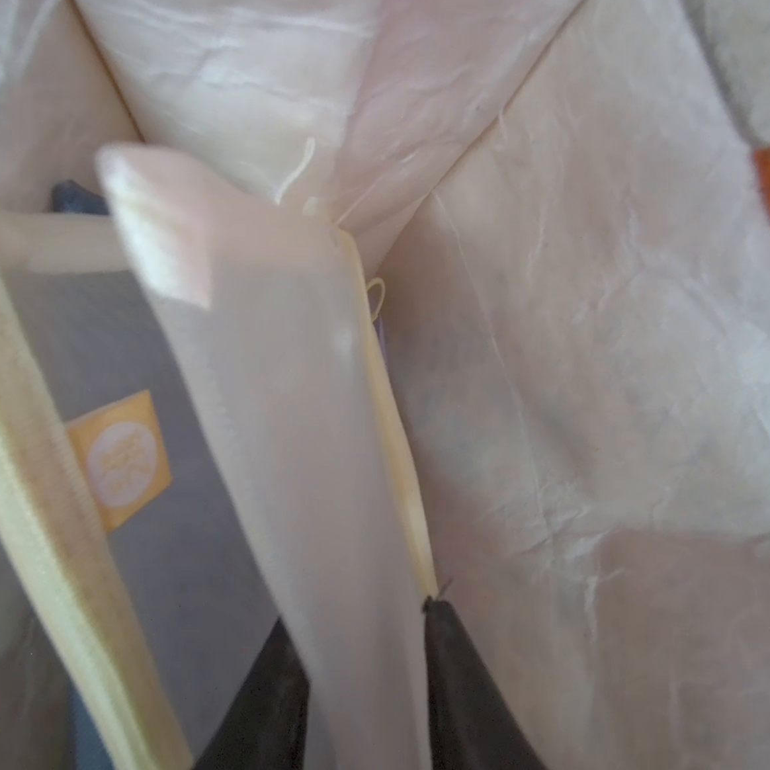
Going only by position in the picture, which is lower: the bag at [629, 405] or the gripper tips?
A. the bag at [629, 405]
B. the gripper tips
B
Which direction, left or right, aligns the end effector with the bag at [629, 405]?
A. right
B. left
A
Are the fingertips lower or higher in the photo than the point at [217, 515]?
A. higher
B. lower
B
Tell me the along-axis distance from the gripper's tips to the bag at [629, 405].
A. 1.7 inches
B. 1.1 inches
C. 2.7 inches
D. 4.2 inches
C
